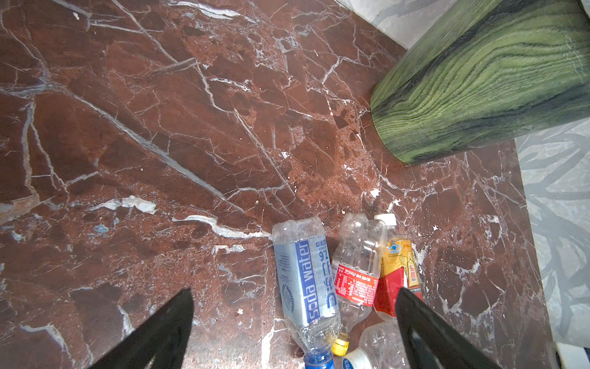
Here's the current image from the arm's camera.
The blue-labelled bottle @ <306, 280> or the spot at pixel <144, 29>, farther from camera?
spot at pixel <144, 29>
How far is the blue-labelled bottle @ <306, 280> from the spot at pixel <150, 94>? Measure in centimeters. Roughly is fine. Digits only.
27
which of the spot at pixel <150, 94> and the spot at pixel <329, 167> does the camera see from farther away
spot at pixel <329, 167>
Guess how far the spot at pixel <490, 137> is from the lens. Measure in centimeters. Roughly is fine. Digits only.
29
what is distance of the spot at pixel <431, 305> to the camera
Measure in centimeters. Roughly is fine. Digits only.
36
